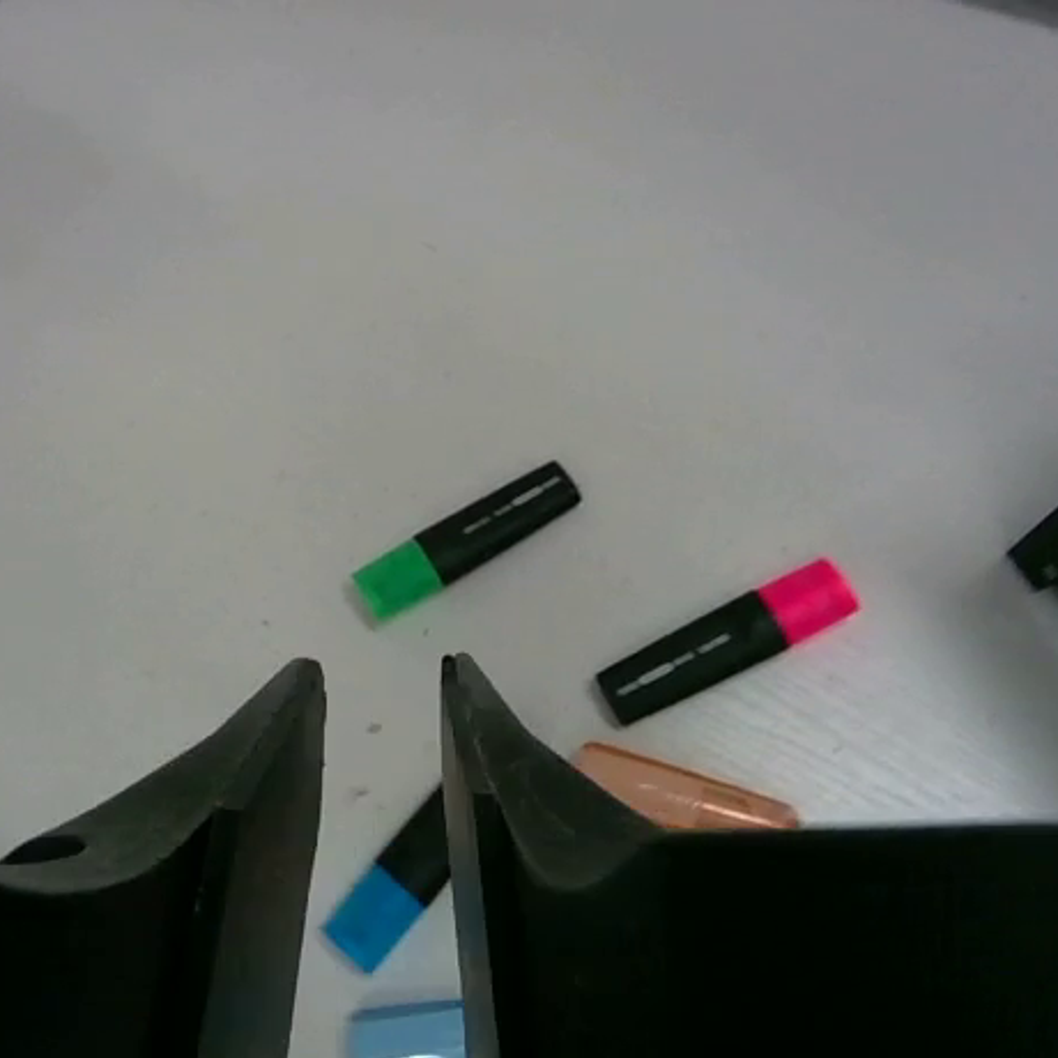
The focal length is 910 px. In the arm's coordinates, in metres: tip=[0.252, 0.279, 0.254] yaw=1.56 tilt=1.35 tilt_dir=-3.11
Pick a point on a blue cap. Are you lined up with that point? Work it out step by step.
Blue cap: at (380, 909)
Where the gripper would land if lowered vertically: (511, 871)
Offset right in the picture ≈ -0.048 m
Offset up in the picture ≈ -0.015 m
Picture right, in the arm's axes = (cos(yaw), sin(yaw)) = (cos(1.56), sin(1.56)) = (0.011, 1.000)
Picture up, in the arm's axes = (-sin(yaw), cos(yaw)) = (-1.000, 0.011)
Move = offset right × picture right + offset up × picture up = -0.048 × (0.011, 1.000) + (-0.015) × (-1.000, 0.011) = (0.014, -0.048) m
Target = tip + move = (0.252, 0.279) + (0.014, -0.048) = (0.266, 0.231) m
Length of the move = √(0.014² + (-0.048)²) = 0.050 m
Lined up (within 0.02 m)? 0.050 ≥ 0.02, so no
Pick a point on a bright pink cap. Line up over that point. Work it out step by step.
Bright pink cap: at (810, 599)
Where the gripper would land if lowered vertically: (511, 871)
Offset right in the picture ≈ 0.124 m
Offset up in the picture ≈ 0.094 m
Picture right, in the arm's axes = (cos(yaw), sin(yaw)) = (cos(1.56), sin(1.56)) = (0.011, 1.000)
Picture up, in the arm's axes = (-sin(yaw), cos(yaw)) = (-1.000, 0.011)
Move = offset right × picture right + offset up × picture up = 0.124 × (0.011, 1.000) + 0.094 × (-1.000, 0.011) = (-0.093, 0.125) m
Target = tip + move = (0.252, 0.279) + (-0.093, 0.125) = (0.159, 0.404) m
Length of the move = √((-0.093)² + 0.125²) = 0.156 m
Already lined up (within 0.02 m)? 0.156 ≥ 0.02, so no
